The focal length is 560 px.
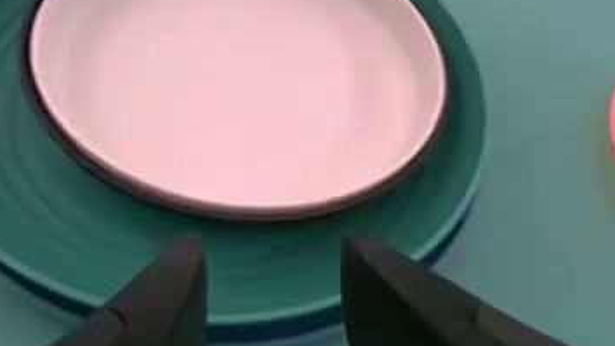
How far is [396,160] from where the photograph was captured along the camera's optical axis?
0.226 m

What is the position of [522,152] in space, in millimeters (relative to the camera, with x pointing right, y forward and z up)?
(104, 301, 10)

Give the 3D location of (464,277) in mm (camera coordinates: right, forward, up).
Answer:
(64, 250, -44)

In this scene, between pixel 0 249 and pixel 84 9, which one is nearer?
pixel 0 249

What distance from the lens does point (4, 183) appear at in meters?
0.203

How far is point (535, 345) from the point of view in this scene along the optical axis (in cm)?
7.0

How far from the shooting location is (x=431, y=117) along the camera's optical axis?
242mm

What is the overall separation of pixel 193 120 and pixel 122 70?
4.1 centimetres

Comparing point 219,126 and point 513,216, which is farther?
point 513,216

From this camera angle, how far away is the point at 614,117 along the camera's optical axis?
318 mm

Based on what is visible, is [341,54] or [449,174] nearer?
[449,174]

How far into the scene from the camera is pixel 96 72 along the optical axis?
235 mm

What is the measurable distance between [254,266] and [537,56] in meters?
0.229

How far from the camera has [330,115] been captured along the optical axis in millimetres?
253

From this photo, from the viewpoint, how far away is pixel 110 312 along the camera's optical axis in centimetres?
6.9

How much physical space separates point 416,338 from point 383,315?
10 mm

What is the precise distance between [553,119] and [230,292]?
0.696ft
